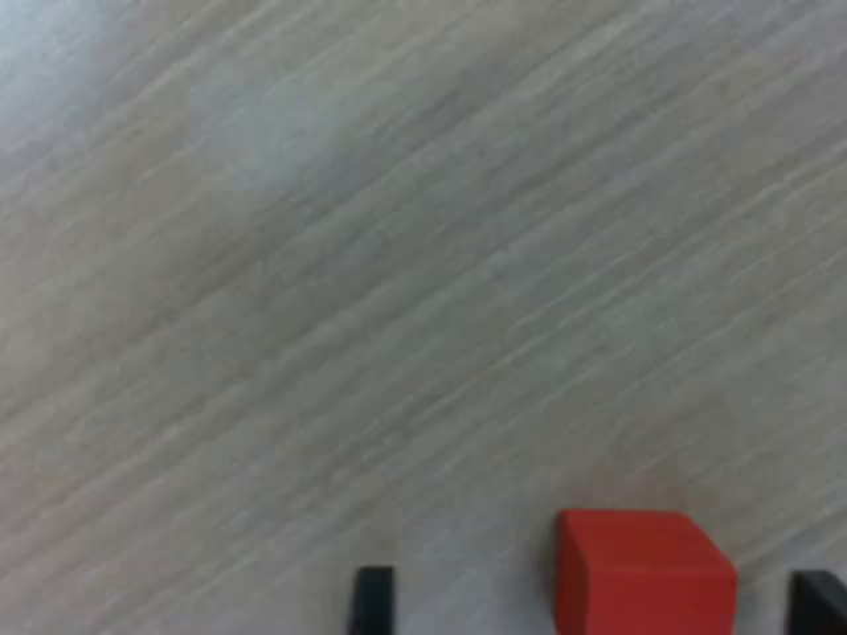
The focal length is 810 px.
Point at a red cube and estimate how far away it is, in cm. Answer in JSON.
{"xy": [639, 572], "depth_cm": 13.8}
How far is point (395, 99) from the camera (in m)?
0.149
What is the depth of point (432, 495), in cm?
16.2
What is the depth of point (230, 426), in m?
0.159
